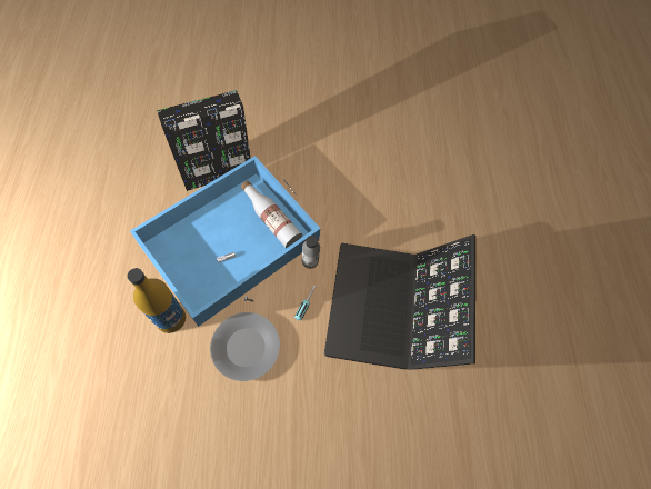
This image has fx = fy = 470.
What distance separates the bottle near (157, 301) from the plate near (244, 347)?
(1) 0.15 m
(2) 0.27 m
(3) 0.47 m
(4) 0.09 m
Answer: (2)
depth from camera for the plate near (244, 347)
(1) 2.24 m
(2) 4.26 m
(3) 8.12 m
(4) 1.18 m
Answer: (4)
What's the camera's distance to the laptop near (404, 307)?
(1) 0.42 m
(2) 0.72 m
(3) 1.24 m
Answer: (3)
please estimate depth for the spot at pixel (202, 219)
(1) 1.33 m
(2) 2.91 m
(3) 1.96 m
Answer: (1)
Could you tell me how far apart the box near (207, 137) and the laptop near (404, 307) really are?
(1) 1.05 m
(2) 0.68 m
Answer: (2)
Judge whether the bottle near (157, 301) lies more than 2 m away from the camera.
(1) Yes
(2) No
Answer: (2)
Estimate depth: the box near (207, 137).
(1) 0.66 m
(2) 1.20 m
(3) 0.36 m
(4) 0.20 m
Answer: (2)
